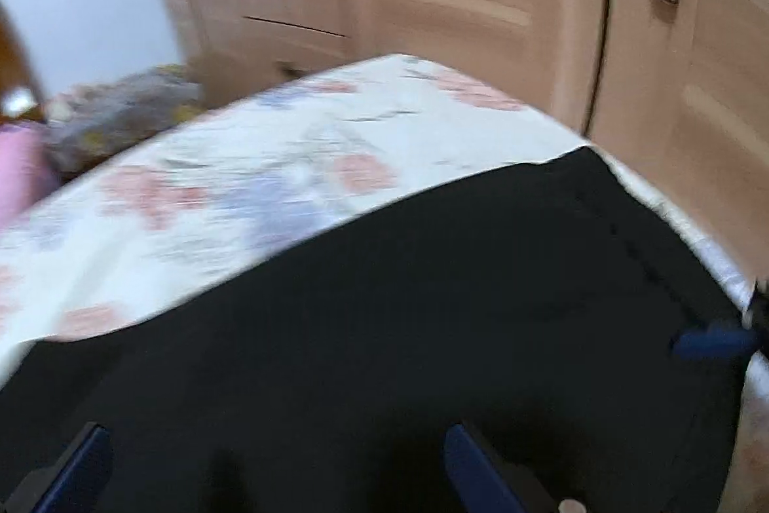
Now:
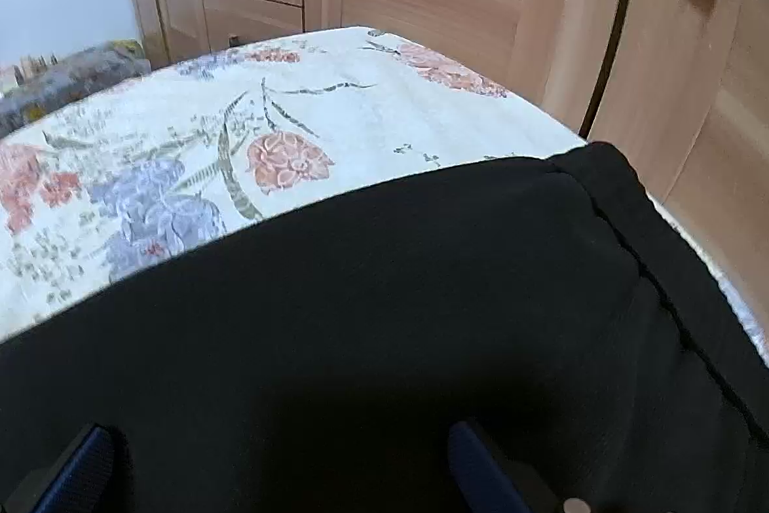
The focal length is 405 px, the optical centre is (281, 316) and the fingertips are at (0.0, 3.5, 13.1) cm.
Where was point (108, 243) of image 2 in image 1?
[241, 236]
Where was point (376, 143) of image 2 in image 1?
[424, 158]
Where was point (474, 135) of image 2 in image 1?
[497, 146]
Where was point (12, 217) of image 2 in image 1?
[148, 221]
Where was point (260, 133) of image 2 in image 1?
[337, 155]
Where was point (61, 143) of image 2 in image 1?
[176, 164]
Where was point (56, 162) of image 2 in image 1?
[177, 179]
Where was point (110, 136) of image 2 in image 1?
[221, 159]
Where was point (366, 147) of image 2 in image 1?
[417, 161]
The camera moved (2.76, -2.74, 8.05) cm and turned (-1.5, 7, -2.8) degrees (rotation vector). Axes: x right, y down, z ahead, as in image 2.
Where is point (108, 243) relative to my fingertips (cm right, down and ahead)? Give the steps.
Match in image 1: (241, 236)
Lens distortion: too large to triangulate
Depth by eye ≈ 17.8 cm
Right of the camera ≈ -8.2 cm
Down from the camera ≈ -3.5 cm
Offset = (right, down, depth) - fingertips = (-8.2, -3.5, 17.8) - (0.0, 3.5, 13.1) = (-8.2, -7.0, 4.7) cm
Between the fingers? no
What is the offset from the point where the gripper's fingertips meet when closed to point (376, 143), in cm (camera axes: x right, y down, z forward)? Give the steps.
Match in image 1: (424, 158)
Lens distortion: too large to triangulate
Depth by eye ≈ 21.4 cm
Right of the camera ≈ 5.5 cm
Down from the camera ≈ -10.0 cm
Offset = (right, down, depth) - fingertips = (5.5, -10.0, 21.4) - (0.0, 3.5, 13.1) = (5.5, -13.5, 8.3) cm
Between the fingers? no
